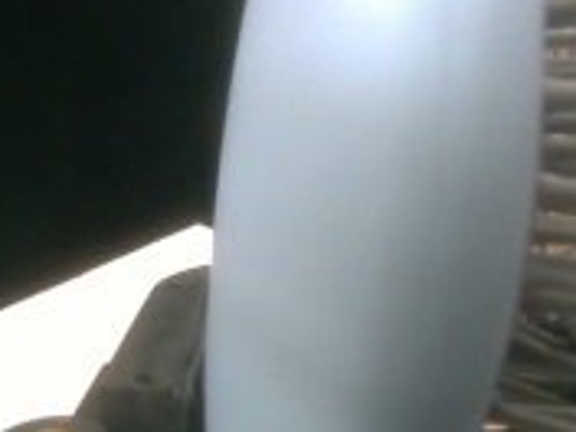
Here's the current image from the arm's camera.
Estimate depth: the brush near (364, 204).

0.05 metres

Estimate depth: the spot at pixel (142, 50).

1.48 metres

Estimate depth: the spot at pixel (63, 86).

1.38 metres

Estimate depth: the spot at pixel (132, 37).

1.45 metres

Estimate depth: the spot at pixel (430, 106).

0.05 metres

